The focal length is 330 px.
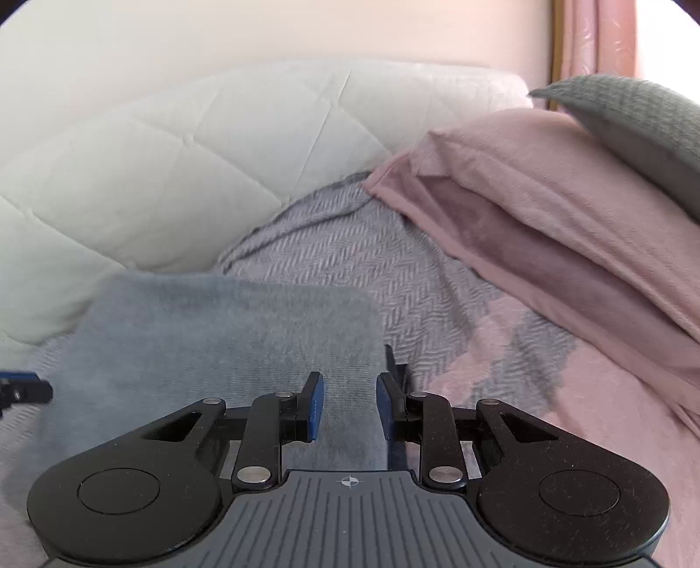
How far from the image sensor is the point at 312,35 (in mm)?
431

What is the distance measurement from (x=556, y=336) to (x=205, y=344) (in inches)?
10.21

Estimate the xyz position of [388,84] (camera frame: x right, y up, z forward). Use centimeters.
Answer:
(5.7, 33.1, 40.9)

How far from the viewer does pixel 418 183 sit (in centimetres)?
38.7

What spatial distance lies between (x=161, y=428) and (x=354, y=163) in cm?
40.9

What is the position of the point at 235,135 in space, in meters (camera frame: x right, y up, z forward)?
(-0.127, 0.188, 0.313)

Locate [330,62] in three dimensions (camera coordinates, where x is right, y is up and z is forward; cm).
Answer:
(-2.7, 33.3, 35.9)

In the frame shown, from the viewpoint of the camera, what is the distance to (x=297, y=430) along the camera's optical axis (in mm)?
92

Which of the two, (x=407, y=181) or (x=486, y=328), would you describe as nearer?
(x=486, y=328)

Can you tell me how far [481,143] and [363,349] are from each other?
0.318 metres

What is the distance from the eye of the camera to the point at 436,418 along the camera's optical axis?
82mm

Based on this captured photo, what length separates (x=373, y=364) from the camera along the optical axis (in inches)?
7.55

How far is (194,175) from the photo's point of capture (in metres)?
0.303

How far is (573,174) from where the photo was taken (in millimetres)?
276

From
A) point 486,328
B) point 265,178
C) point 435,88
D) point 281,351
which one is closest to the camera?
point 281,351

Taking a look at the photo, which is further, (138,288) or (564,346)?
(138,288)

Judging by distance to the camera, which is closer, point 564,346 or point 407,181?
point 564,346

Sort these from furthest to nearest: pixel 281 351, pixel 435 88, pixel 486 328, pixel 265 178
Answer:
pixel 435 88
pixel 265 178
pixel 486 328
pixel 281 351

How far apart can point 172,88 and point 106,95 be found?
7.8 centimetres

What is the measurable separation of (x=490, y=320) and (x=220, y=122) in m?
0.334

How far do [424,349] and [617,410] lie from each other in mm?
156

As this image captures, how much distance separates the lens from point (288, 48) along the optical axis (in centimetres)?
39.1

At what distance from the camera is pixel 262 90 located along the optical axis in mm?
316
